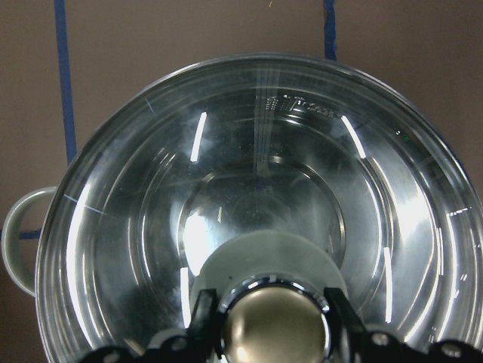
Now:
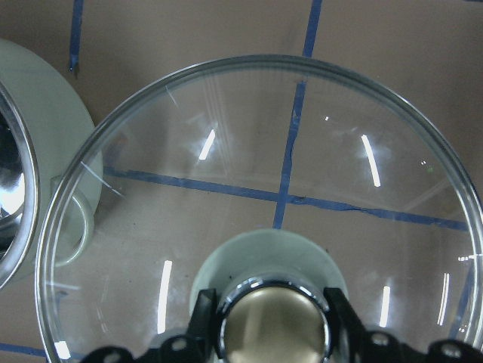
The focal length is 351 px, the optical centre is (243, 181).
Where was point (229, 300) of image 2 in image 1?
moved
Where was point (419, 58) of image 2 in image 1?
out of view
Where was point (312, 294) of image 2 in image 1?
moved
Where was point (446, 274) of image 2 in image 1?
out of view
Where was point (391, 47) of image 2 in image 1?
out of view
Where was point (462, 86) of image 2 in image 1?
out of view
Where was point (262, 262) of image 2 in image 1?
moved
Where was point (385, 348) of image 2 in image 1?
on the gripper
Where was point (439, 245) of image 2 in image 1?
out of view
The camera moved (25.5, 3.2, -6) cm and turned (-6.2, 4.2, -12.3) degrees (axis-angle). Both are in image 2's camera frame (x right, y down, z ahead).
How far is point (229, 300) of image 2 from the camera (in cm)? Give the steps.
Same point in image 1: it moved, so can't triangulate
Estimated depth ≈ 13.0 cm
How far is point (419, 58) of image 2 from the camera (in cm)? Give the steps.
Same point in image 1: out of view, so can't triangulate
Estimated depth ≈ 36.6 cm
